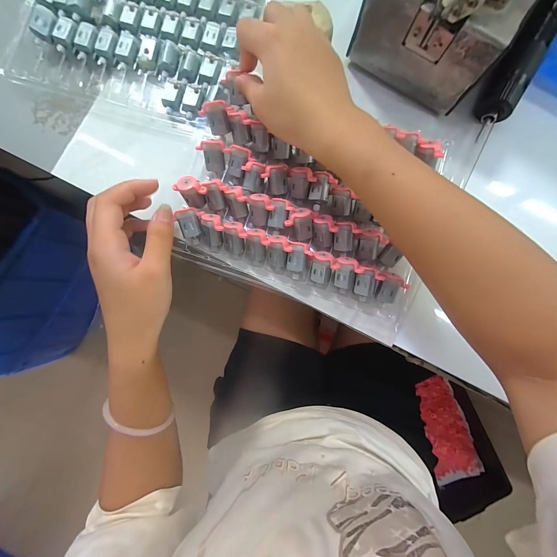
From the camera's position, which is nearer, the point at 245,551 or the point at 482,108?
the point at 245,551

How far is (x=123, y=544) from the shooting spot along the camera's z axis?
0.207m

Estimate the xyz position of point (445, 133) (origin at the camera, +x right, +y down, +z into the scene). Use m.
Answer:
(0.181, -0.158, 0.273)

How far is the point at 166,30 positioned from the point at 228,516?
1.604ft

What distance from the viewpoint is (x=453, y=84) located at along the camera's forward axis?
0.238 m

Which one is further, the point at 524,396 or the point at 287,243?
the point at 287,243

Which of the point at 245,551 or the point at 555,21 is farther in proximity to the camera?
the point at 555,21

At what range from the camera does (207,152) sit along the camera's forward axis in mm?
241

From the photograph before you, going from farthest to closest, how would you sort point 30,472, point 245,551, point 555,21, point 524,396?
point 30,472
point 555,21
point 245,551
point 524,396

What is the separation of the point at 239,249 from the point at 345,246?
102 mm

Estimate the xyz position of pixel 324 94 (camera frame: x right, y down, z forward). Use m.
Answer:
(0.033, -0.132, 0.180)

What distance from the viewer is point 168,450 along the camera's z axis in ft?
0.850

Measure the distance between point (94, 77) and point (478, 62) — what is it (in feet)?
1.233

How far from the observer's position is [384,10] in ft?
0.717

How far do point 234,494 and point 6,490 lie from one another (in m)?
1.531

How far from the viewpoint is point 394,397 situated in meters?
0.477

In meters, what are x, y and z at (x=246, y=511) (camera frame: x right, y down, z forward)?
(-0.030, 0.214, 0.231)

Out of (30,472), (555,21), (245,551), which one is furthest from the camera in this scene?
(30,472)

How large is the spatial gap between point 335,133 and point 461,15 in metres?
0.149

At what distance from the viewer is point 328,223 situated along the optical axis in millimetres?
233

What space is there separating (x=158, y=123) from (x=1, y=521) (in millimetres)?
1666

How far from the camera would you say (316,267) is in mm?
239

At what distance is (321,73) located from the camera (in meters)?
0.183
